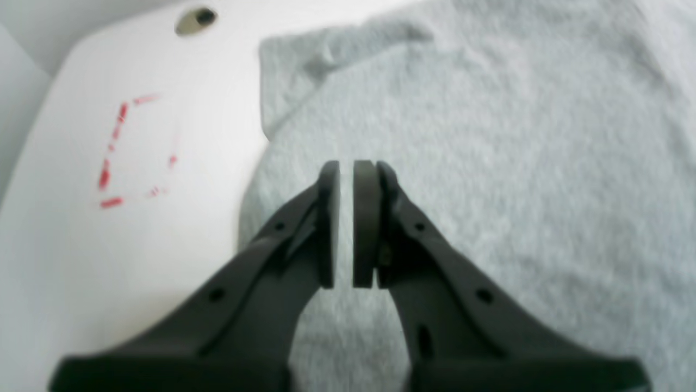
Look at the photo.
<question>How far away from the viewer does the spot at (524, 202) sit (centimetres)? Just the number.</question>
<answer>18.1</answer>
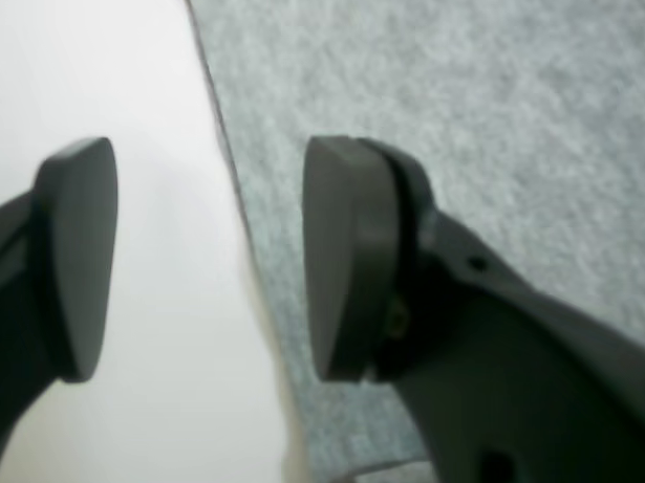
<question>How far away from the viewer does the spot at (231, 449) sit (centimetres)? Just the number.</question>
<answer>20.0</answer>
